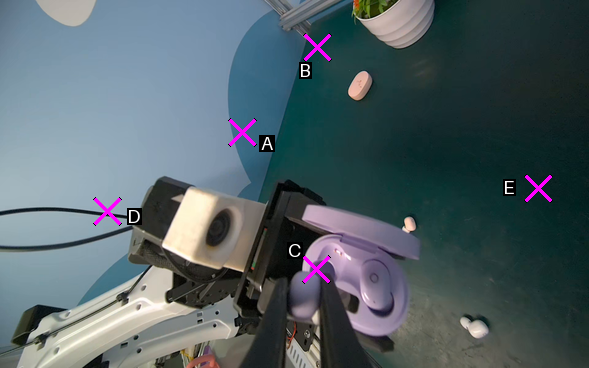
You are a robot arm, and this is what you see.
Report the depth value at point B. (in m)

About 0.666 m.

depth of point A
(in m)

About 0.691 m.

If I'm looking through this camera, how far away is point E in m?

About 0.255 m.

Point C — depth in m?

About 0.115 m.

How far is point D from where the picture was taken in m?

About 0.519 m.

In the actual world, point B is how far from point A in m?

About 0.356 m.

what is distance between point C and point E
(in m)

About 0.321 m.

